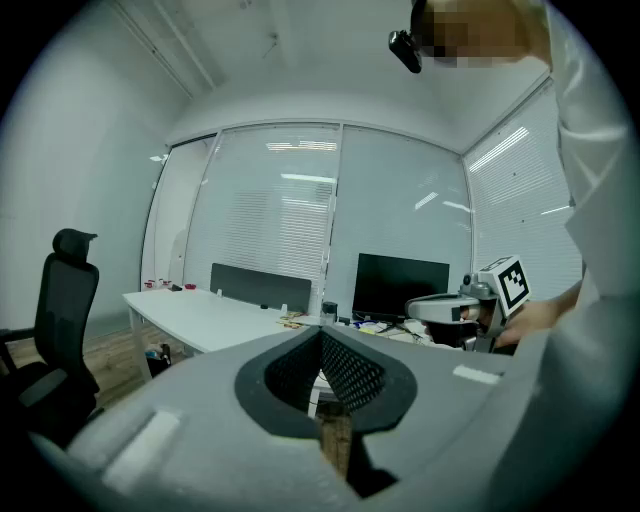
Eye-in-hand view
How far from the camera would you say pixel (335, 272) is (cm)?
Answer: roughly 106.5 centimeters
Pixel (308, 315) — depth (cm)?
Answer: roughly 100.7 centimeters
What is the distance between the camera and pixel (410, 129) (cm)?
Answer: roughly 115.9 centimeters
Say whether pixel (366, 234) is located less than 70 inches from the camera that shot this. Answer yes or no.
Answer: yes
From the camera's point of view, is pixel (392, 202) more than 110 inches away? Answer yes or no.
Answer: no
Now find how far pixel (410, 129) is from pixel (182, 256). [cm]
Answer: roughly 259.8 centimeters
